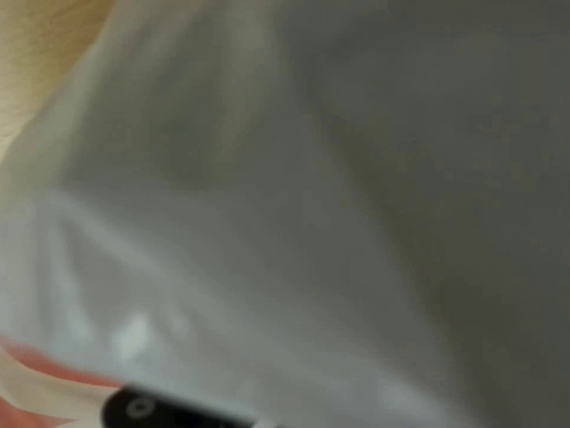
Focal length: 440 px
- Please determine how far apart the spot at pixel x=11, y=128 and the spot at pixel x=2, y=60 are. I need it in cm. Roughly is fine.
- My estimate is 4 cm.
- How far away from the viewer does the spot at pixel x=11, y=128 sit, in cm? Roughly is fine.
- It's 23 cm away.
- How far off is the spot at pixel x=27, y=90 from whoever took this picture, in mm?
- Around 214 mm.
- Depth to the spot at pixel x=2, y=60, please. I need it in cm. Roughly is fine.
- I'd say 21 cm.
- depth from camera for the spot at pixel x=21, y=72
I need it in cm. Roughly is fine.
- The camera is 21 cm from the spot at pixel x=21, y=72.
